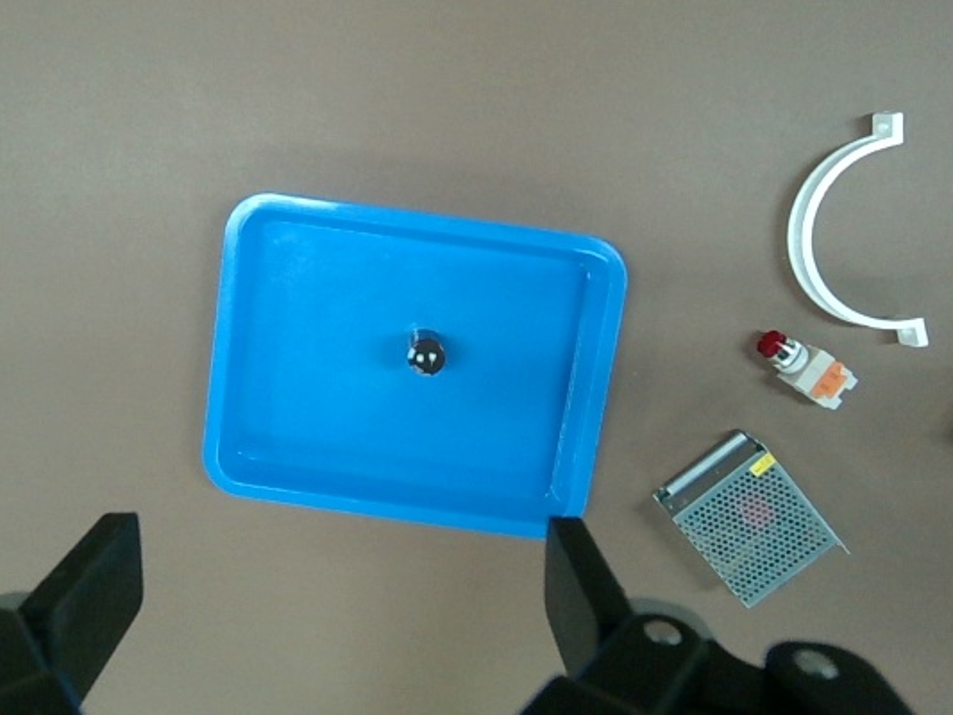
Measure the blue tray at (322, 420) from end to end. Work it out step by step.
Real size ≈ 33.2 cm
Endpoints: (216, 339), (605, 393)
Size in the image = √((605 - 216)² + (393 - 339)²) = 393 px
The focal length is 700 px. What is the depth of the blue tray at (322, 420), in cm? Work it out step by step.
Depth = focal length × real size / size in the image = 700 × 33.2 / 393 = 59.1 cm
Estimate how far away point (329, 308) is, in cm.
60.8
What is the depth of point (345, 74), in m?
0.586
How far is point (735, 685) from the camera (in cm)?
10.0
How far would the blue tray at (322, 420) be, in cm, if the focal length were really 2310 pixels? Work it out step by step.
Depth = focal length × real size / size in the image = 2310 × 33.2 / 393 = 195.1 cm
